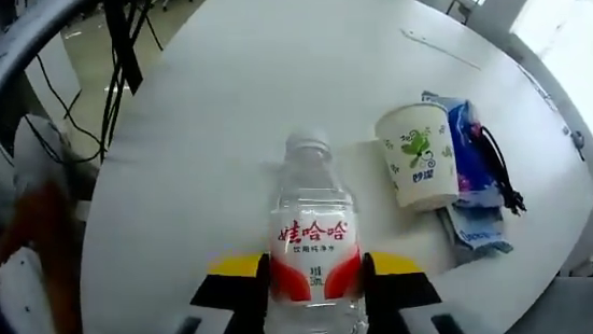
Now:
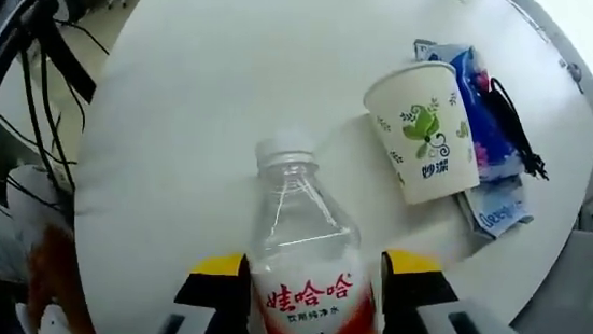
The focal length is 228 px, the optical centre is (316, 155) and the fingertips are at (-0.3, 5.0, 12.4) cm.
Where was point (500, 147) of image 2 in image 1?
[482, 178]
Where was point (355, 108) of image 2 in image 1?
[367, 133]
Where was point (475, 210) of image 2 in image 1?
[456, 226]
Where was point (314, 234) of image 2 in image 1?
[323, 192]
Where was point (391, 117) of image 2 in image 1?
[394, 139]
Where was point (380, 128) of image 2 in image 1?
[385, 148]
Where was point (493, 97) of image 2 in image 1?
[480, 141]
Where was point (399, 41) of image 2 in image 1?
[411, 91]
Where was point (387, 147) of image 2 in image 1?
[389, 161]
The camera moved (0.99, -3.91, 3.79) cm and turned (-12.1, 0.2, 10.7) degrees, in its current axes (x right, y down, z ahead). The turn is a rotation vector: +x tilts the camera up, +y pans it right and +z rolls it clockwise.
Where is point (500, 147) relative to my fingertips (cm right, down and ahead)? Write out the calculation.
In image 1: (482, 178)
Lens distortion: noticeable, but triangulation still works here
Without the rotation = (482, 178) rotated by (12.1, -0.2, -10.7) degrees = (480, 98)
Shift in y = 98 - 147 = -49 px
Pixels from centre = 98 - 155 = -57 px
Depth = (focal length · move down - pixels from centre · move ahead) / shift = (228 · (-3.91) - (-57) · 3.79) / (-49) = (-891.48 - (-216.03)) / (-49) = -675.45 / (-49) = 13.8 cm
Right of the camera ≈ 14.8 cm
Down from the camera ≈ -0.7 cm
Offset = (right, down, depth) - fingertips = (14.8, -0.7, 13.8) - (-0.3, 5.0, 12.4) = (15.1, -5.7, 1.4) cm
If I closed now, would that point be between the fingertips? no
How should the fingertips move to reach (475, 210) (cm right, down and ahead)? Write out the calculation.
In image 1: (456, 226)
Lens distortion: noticeable, but triangulation still works here
Without the rotation = (456, 226) rotated by (12.1, -0.2, -10.7) degrees = (457, 150)
Shift in y = 150 - 210 = -60 px
Pixels from centre = 150 - 155 = -5 px
Depth = (focal length · move down - pixels from centre · move ahead) / shift = (228 · (-3.91) - (-5) · 3.79) / (-60) = (-891.48 - (-18.95)) / (-60) = -872.53 / (-60) = 14.5 cm
Right of the camera ≈ 12.6 cm
Down from the camera ≈ 4.4 cm
Offset = (right, down, depth) - fingertips = (12.6, 4.4, 14.5) - (-0.3, 5.0, 12.4) = (12.9, -0.6, 2.1) cm
If I closed now, would that point be between the fingertips? no
